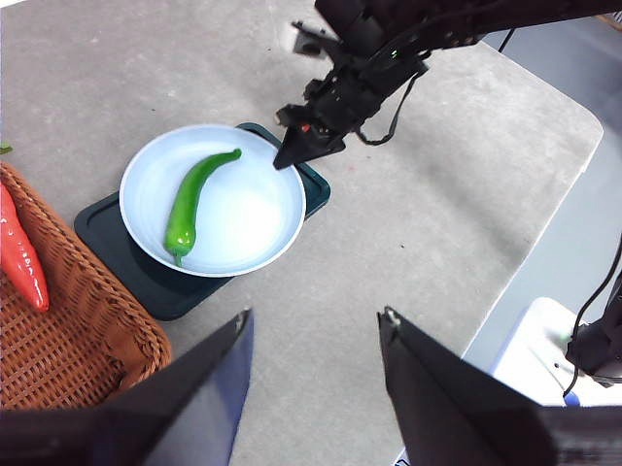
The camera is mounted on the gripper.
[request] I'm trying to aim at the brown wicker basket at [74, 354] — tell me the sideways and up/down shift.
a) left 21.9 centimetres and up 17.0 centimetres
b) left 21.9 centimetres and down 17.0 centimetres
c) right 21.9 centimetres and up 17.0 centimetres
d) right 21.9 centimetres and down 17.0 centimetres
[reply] b) left 21.9 centimetres and down 17.0 centimetres
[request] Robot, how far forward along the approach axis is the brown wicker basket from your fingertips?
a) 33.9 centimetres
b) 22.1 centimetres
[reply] b) 22.1 centimetres
